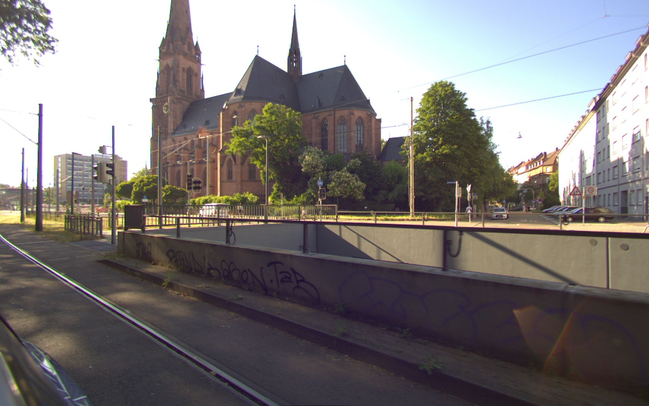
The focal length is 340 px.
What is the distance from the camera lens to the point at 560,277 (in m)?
8.98

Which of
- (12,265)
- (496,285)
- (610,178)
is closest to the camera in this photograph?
(496,285)

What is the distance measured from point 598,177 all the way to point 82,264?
2402 inches

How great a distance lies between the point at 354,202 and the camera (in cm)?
4257

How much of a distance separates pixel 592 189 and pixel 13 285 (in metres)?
66.6

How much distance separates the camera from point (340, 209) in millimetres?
44948

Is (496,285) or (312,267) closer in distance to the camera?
(496,285)

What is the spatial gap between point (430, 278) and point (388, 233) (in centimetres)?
2028

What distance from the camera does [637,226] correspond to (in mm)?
33090

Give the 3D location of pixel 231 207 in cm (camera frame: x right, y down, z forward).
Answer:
(-1354, 87, 5156)

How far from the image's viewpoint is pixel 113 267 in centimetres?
943

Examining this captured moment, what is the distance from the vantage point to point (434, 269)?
1133cm

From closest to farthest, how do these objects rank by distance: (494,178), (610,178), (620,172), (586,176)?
(620,172) < (610,178) < (494,178) < (586,176)

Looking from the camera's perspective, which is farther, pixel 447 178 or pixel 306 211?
pixel 306 211

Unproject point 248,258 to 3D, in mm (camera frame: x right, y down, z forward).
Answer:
(-2596, 2040, 12428)

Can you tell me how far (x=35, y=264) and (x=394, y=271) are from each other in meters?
12.3

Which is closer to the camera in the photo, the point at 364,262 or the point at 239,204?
the point at 364,262

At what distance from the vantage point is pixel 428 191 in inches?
1516

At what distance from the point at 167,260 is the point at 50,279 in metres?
4.30

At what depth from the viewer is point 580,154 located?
6132cm

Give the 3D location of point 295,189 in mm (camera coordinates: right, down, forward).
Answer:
(-3814, -1880, 54412)

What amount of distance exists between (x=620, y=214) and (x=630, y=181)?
5.03 metres

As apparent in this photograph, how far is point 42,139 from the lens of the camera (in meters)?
20.8
